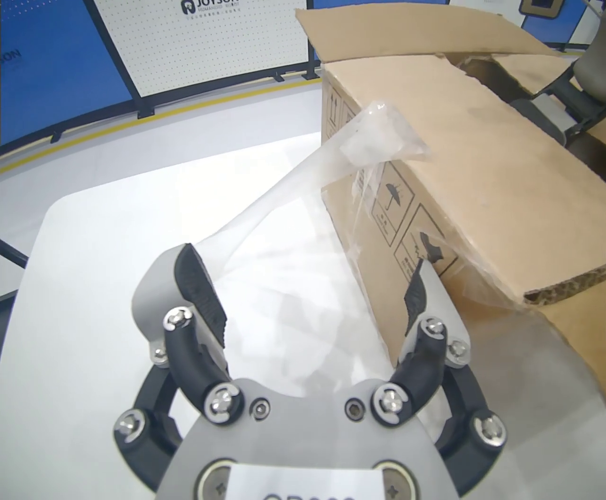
In camera coordinates, the spot at pixel (467, 117) has a depth of fourteen centimetres.
In camera coordinates, the spot at pixel (257, 297) has a depth of twenty-five centimetres.
In camera coordinates, the spot at pixel (284, 313) has a depth of twenty-four centimetres.
In camera coordinates, the spot at pixel (425, 46) has a depth of twenty-one centimetres.
